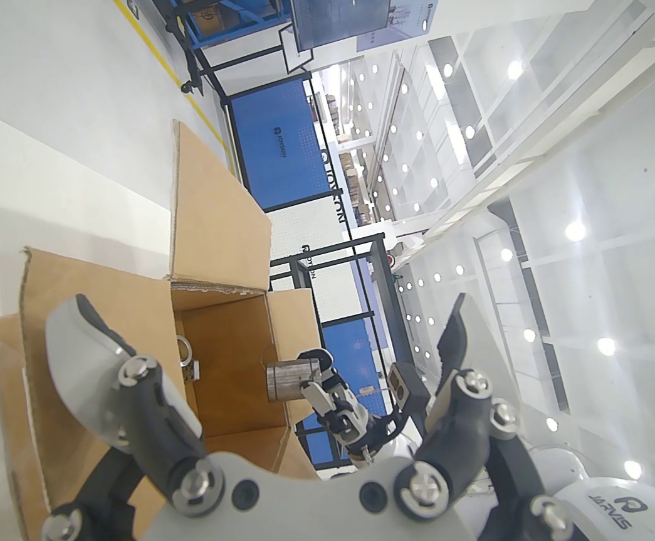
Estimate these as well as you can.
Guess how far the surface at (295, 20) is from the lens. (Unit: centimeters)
Estimated at 230.8 cm.
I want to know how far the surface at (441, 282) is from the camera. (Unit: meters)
It's roughly 6.038 m from the lens.
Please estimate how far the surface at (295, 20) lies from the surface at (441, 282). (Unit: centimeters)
It comes to 498.2 cm.
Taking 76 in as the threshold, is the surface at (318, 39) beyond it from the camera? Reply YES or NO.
YES
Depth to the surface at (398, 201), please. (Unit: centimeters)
About 578.6 cm.
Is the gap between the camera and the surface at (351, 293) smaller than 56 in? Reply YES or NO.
NO
